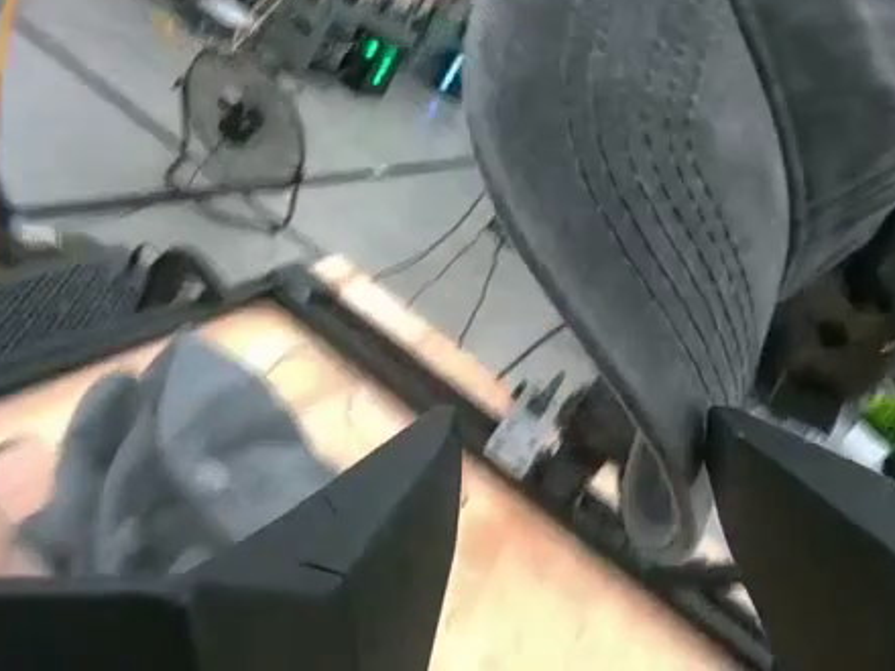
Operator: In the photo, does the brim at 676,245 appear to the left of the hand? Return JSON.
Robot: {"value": false}
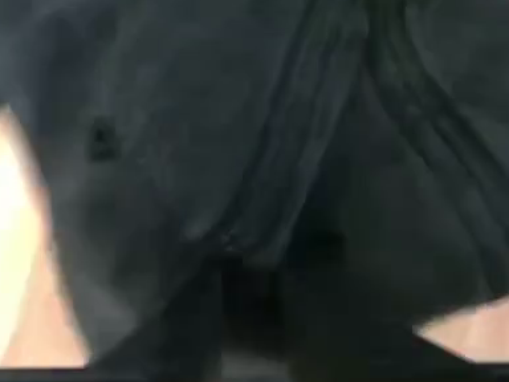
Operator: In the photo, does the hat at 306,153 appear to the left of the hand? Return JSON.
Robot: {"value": false}
